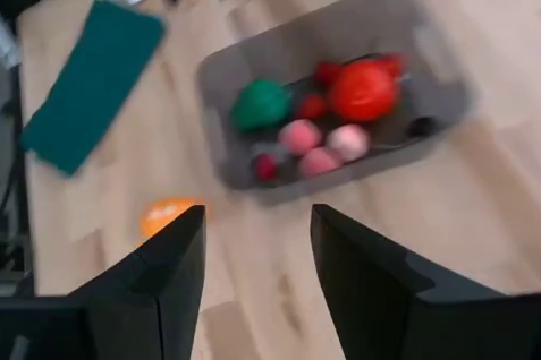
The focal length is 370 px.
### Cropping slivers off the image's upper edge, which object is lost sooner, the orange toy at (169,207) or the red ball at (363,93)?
the red ball

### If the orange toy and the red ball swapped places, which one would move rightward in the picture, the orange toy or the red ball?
the orange toy

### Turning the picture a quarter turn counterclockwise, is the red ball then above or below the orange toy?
above

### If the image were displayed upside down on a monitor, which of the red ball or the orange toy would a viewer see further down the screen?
the red ball

